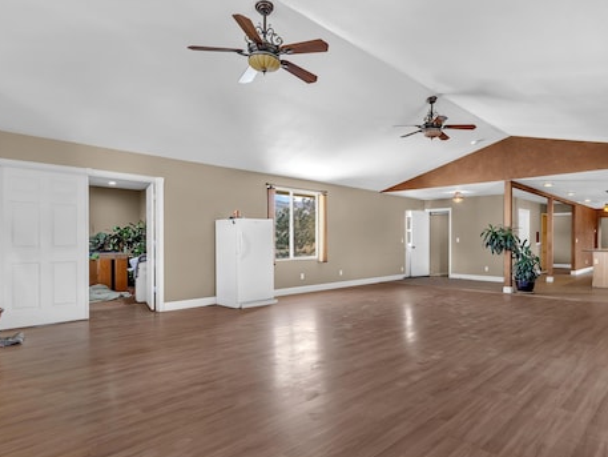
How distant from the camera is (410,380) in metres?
3.04

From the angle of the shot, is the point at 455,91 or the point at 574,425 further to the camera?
the point at 455,91

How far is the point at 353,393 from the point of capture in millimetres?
2825

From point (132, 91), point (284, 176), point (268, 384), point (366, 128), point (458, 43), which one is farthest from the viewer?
point (284, 176)

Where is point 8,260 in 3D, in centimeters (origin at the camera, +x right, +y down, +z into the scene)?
(-361, 42, 542)

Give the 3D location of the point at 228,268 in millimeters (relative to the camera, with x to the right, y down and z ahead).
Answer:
(-1243, 690, 6918)

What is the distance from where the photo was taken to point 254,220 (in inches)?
269

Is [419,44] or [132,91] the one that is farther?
[132,91]

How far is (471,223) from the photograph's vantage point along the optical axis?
35.3ft

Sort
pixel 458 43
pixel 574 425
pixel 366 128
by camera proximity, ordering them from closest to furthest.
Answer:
pixel 574 425
pixel 458 43
pixel 366 128

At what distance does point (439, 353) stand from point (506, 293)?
489cm

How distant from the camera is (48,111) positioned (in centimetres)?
516

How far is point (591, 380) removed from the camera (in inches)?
112

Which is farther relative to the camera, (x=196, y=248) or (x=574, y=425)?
(x=196, y=248)

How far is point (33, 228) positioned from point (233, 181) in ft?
9.95

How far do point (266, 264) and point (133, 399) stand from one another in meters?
4.25

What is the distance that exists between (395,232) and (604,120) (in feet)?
20.4

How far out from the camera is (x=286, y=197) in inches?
339

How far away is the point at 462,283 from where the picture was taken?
9.74 metres

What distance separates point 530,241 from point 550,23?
1026cm

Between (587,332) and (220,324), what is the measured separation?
4679mm

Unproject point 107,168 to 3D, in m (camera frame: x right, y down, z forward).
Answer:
(-2.79, -0.84, 6.20)

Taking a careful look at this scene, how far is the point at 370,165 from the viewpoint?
8376 mm
